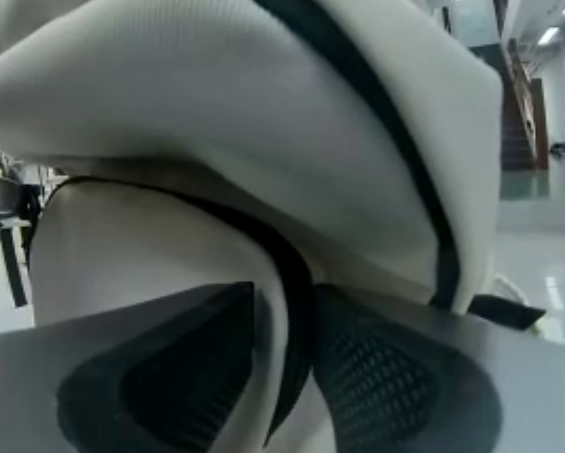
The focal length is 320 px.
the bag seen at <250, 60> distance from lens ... 6 cm.
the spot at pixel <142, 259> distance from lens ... 13 cm.
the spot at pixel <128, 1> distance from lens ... 6 cm.
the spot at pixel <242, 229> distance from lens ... 12 cm.
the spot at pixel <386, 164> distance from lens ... 8 cm.
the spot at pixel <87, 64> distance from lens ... 8 cm.
